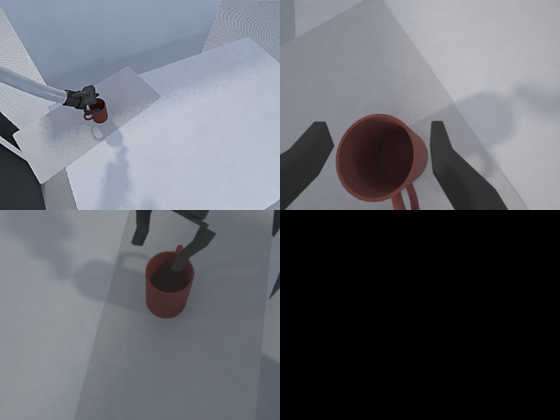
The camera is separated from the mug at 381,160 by 25 cm.
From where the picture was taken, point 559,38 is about 27 cm away.
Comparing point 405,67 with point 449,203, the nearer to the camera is point 449,203.
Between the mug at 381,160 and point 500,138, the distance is 17 cm.
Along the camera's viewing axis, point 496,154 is 24 cm out.
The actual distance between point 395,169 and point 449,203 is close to 8 cm.
